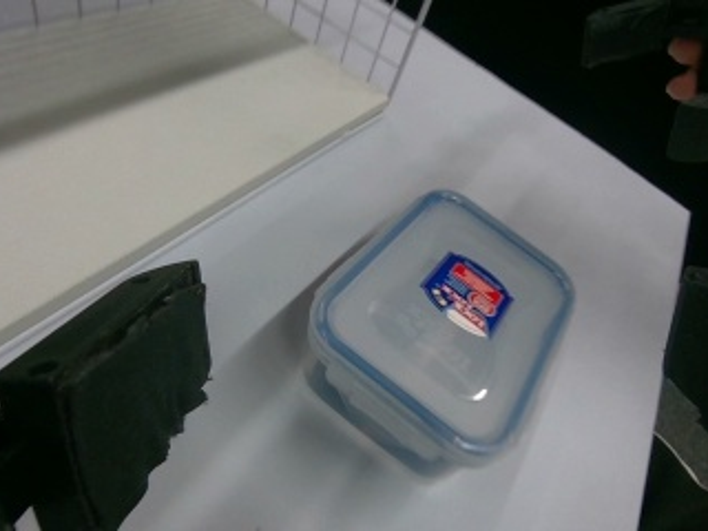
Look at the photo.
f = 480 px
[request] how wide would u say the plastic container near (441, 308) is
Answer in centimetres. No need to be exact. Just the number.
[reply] 9
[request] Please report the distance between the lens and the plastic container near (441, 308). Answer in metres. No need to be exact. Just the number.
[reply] 0.20
